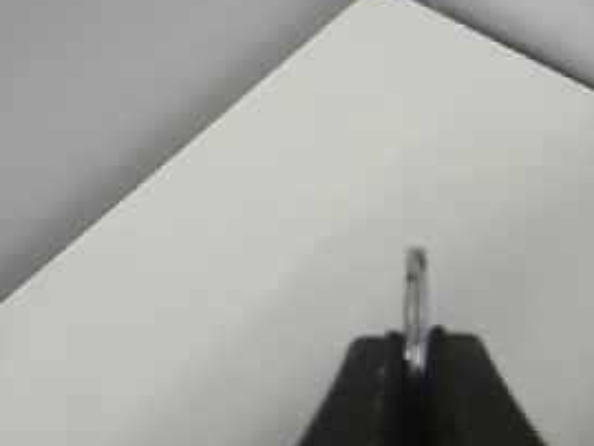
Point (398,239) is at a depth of 52.0 centimeters.
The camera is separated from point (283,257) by 57.2 centimeters.
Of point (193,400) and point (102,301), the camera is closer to point (193,400).
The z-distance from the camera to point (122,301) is 64.4 centimeters.
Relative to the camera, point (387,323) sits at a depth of 48.3 centimeters.
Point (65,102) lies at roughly 72.0 centimeters from the camera.
